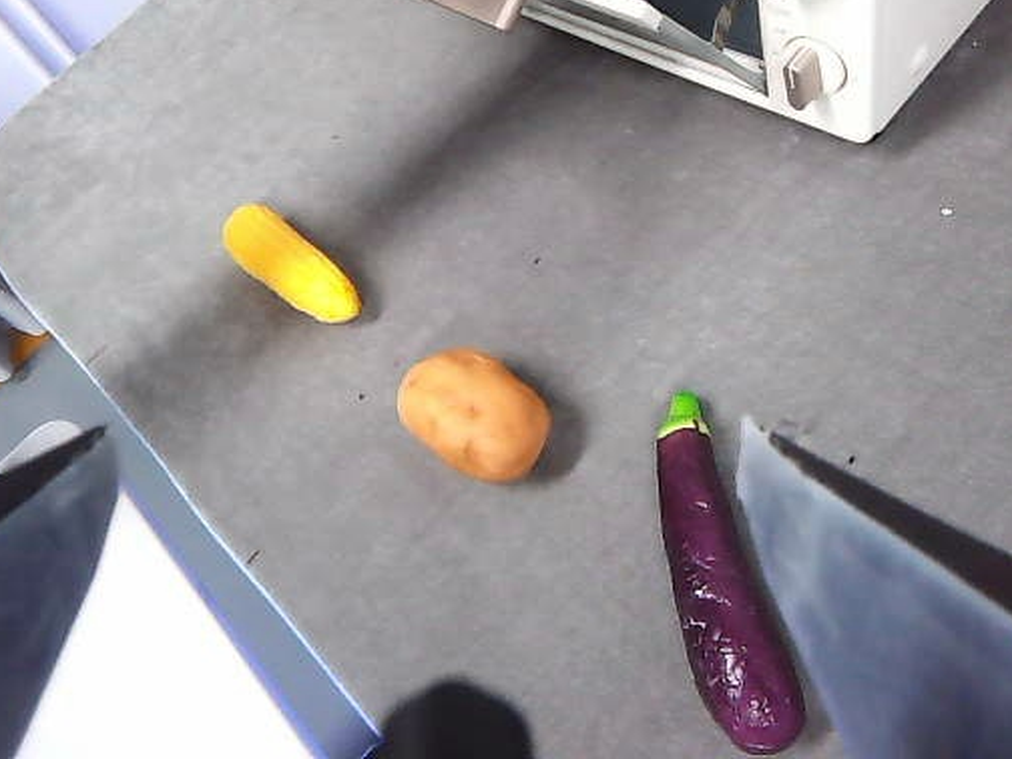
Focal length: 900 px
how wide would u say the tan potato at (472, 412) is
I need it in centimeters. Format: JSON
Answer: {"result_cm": 5.7}
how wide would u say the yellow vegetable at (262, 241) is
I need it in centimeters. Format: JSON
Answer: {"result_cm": 4.0}
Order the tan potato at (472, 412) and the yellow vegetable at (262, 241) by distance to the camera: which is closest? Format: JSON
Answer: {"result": "tan potato"}
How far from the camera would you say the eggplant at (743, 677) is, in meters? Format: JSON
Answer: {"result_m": 0.380}
